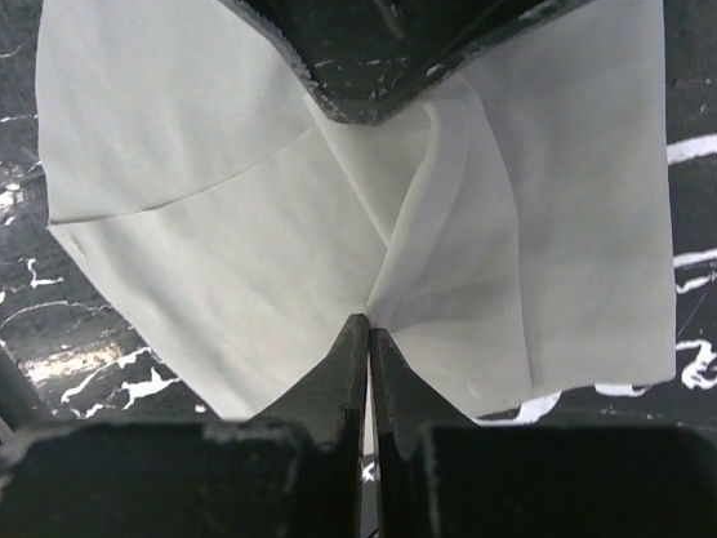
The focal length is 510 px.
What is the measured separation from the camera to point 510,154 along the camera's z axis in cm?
13.8

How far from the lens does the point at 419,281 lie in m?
0.15

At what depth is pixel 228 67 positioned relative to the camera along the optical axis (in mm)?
132

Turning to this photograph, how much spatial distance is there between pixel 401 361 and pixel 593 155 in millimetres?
82

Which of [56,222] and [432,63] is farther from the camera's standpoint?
[56,222]

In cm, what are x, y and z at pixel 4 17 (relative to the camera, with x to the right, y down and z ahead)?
(-8.9, -6.3, 12.8)

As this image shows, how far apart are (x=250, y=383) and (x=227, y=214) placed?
63 millimetres

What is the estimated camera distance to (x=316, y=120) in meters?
0.14

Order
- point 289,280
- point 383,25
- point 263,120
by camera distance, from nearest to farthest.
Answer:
point 383,25, point 263,120, point 289,280

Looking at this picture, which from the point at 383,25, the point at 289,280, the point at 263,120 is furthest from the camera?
the point at 289,280

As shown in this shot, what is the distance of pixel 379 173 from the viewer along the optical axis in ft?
0.46

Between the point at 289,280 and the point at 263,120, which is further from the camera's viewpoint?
the point at 289,280

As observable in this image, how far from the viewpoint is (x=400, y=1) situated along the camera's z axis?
0.07 metres

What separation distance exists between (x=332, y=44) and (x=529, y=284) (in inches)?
4.09

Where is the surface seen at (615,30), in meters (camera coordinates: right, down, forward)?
(0.064, -0.060, 0.123)

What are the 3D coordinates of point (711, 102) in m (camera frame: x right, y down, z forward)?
(0.095, -0.045, 0.132)

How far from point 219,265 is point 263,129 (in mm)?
45

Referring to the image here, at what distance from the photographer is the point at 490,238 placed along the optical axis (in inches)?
5.79

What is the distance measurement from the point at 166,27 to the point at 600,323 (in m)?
0.15

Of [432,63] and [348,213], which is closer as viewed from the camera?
[432,63]

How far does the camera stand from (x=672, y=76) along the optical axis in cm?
12.9

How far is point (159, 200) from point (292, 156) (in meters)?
0.04

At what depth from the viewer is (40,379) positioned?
0.18 m
